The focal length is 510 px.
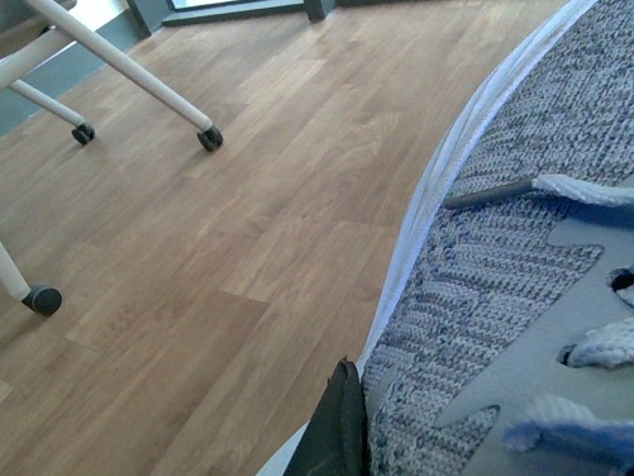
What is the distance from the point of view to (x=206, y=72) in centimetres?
164.5

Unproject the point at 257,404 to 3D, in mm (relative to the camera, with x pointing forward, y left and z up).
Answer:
(635, 76, -213)

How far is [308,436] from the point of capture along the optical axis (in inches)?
2.75

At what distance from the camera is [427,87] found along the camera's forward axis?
1123 mm

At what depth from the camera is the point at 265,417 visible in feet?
2.022

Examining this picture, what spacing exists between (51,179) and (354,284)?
1092 mm

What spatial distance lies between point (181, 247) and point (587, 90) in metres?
0.919

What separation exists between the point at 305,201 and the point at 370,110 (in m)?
0.313

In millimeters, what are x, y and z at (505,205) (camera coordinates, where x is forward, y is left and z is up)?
(92, -34, 6)

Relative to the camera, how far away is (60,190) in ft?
4.476

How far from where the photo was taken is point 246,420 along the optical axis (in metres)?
0.620

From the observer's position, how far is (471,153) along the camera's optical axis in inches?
4.37

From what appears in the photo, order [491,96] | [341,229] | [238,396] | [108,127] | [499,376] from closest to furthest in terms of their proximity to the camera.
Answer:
1. [499,376]
2. [491,96]
3. [238,396]
4. [341,229]
5. [108,127]

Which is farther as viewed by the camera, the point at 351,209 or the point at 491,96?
the point at 351,209

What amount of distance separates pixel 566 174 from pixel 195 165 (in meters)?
1.197

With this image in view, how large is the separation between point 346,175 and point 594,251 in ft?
2.970

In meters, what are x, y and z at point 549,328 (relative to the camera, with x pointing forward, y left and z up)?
(0.069, -0.032, -0.013)

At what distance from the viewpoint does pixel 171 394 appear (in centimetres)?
69.2

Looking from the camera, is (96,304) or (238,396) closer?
(238,396)

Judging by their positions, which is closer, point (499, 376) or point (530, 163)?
point (499, 376)

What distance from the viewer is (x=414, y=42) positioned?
51.90 inches

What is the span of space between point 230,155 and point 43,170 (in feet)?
2.269

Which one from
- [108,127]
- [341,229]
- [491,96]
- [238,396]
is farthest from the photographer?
[108,127]
